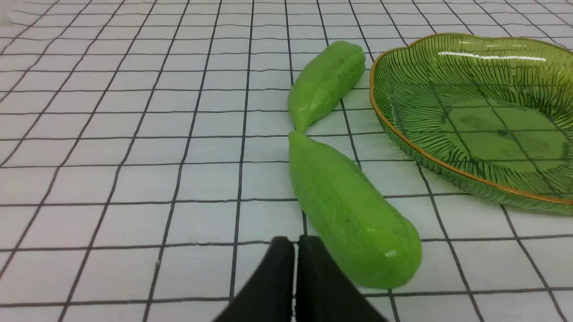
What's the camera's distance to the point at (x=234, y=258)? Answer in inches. 10.5 in
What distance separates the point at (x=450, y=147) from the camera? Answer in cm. 35.1 cm
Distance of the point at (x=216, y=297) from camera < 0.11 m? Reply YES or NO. NO
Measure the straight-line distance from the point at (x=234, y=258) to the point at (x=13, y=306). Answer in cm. 13.2 cm
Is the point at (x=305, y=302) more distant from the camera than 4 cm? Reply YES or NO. YES
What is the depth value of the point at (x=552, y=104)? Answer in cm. 38.8 cm
